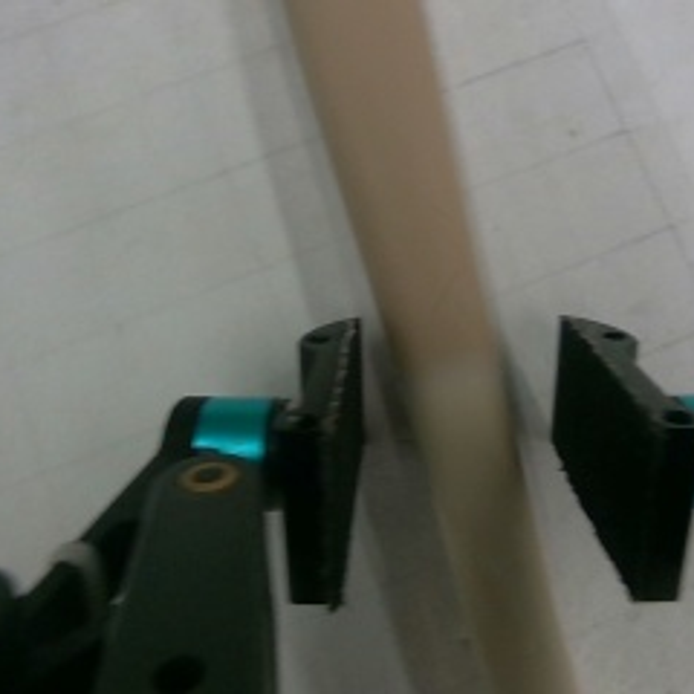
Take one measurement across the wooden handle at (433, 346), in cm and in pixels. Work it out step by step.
Actual size ≈ 1.7 cm
Edge pixels: (394, 356), (498, 330)
Size in pixels = sqrt((498 - 394)^2 + (356 - 330)^2) = 107 px
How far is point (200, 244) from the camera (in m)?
0.113
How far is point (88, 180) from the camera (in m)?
0.114
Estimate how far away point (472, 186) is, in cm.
11.5
